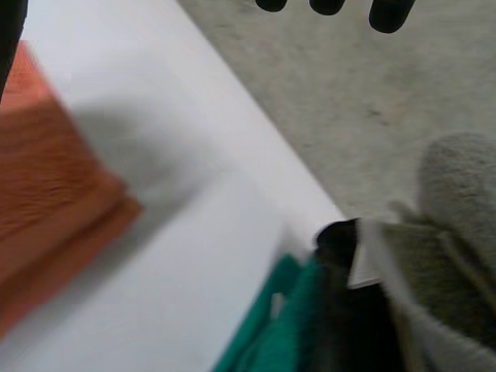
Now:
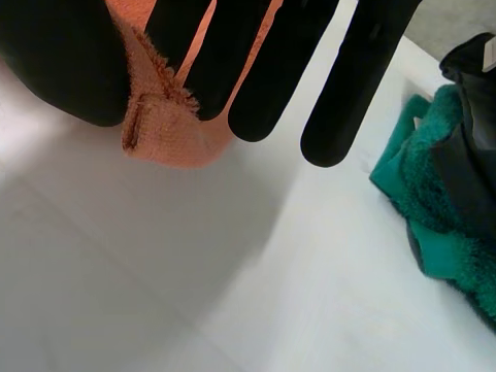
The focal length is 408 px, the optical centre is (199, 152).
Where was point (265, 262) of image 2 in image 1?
out of view
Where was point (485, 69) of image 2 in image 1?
[349, 286]
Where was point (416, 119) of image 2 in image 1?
[278, 297]
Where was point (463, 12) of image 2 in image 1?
[356, 154]
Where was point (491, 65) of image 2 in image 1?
[359, 283]
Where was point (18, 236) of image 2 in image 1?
out of view
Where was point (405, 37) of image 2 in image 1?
[301, 162]
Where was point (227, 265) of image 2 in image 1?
out of view
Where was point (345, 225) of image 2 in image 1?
out of view
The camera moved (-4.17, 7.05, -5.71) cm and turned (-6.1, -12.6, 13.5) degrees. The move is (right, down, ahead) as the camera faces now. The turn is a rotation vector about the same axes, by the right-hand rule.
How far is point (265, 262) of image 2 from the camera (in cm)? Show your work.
Match in image 1: out of view, so can't triangulate
Estimated depth ≈ 16.0 cm
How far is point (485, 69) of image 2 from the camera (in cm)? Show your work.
Match in image 1: (349, 286)
Lens distortion: small
With the camera's turn undone = (349, 286) rotated by (6.1, 12.6, -13.5) degrees = (481, 200)
Disparity in y = 200 - 69 = 131 px
Pixels from centre = 200 - 152 = 48 px
Depth = (focal length × move down - pixels from centre × move ahead) / disparity = (408 × 7.05 - 48 × (-5.71)) / 131 = (2876.4 - (-274.08)) / 131 = 3150.48 / 131 = 24.0 cm
